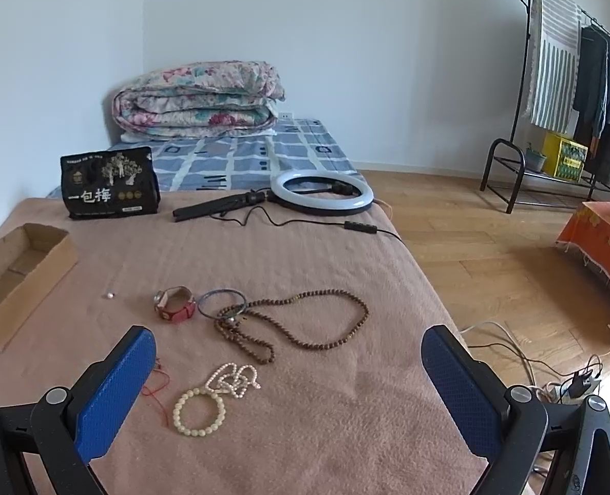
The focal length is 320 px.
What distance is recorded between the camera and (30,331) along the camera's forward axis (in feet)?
1.070

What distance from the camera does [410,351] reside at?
0.384m

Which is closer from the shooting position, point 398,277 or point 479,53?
point 398,277

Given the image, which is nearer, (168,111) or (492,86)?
(168,111)

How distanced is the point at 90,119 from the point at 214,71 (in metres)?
0.540

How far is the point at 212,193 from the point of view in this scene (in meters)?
0.732

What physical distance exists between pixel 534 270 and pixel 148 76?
1823 millimetres

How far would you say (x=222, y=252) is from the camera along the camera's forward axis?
1.768ft

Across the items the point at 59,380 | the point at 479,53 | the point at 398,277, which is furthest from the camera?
the point at 479,53

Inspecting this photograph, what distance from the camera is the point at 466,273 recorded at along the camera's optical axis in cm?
106.7

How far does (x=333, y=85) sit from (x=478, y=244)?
1.127 metres

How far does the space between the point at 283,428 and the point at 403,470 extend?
13.4 centimetres

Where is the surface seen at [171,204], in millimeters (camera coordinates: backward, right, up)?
(-674, -305, 96)

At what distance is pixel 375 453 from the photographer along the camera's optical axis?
26.8 cm

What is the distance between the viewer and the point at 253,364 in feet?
1.169

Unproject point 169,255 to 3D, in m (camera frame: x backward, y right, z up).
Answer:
(-0.521, -0.237, -0.015)

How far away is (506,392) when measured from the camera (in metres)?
0.068

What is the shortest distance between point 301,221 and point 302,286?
20.1 cm

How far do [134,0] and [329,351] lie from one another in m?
1.782

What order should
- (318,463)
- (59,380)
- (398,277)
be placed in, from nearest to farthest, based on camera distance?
(318,463)
(59,380)
(398,277)

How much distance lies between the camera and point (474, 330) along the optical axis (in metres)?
0.829

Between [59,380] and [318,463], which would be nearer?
[318,463]

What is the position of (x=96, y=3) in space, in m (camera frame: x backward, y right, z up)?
(-0.755, -0.811, 0.964)
